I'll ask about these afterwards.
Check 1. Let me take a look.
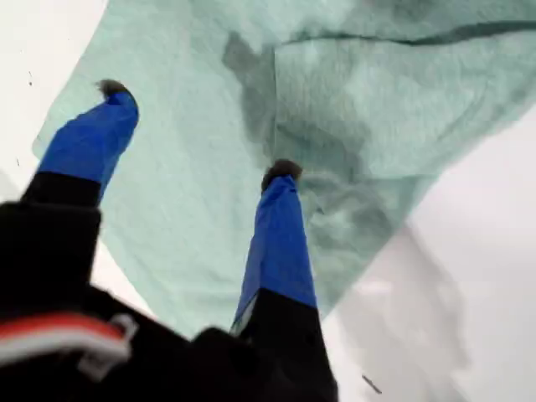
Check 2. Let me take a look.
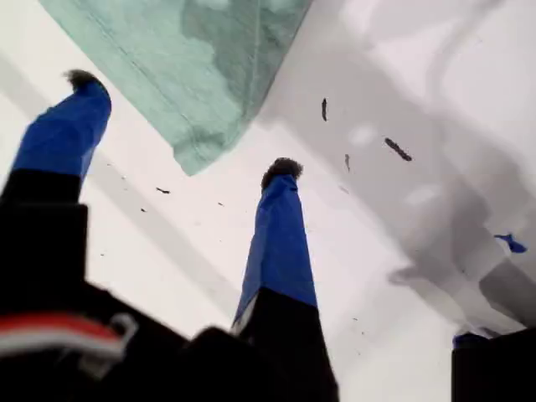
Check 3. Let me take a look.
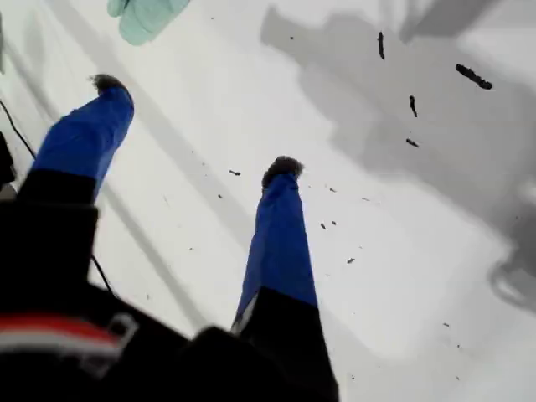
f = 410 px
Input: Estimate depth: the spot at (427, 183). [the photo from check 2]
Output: approximately 8.0 in
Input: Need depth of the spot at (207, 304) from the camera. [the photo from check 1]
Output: approximately 13.4 in
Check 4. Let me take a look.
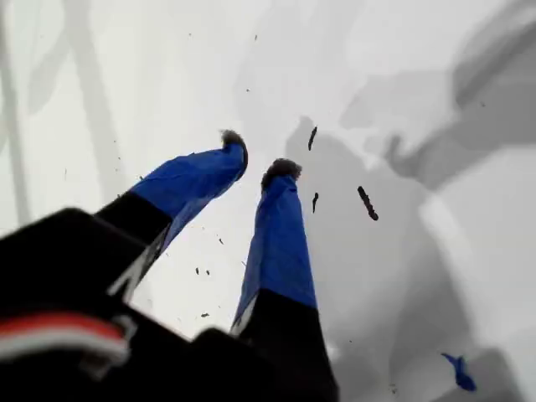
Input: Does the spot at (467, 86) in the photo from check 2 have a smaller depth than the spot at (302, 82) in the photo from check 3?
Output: yes
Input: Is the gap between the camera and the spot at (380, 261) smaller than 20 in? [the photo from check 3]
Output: yes
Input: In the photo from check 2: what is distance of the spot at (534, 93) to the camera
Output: approximately 6.4 in
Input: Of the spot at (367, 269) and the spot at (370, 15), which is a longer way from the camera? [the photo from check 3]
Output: the spot at (367, 269)
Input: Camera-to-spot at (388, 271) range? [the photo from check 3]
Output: approximately 8.8 in
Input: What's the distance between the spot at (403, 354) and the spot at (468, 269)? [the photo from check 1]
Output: approximately 3.3 in
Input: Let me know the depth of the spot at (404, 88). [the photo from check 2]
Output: approximately 7.2 in
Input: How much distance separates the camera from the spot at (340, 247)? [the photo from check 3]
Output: approximately 9.3 in
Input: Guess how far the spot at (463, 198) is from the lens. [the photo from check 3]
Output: approximately 7.1 in
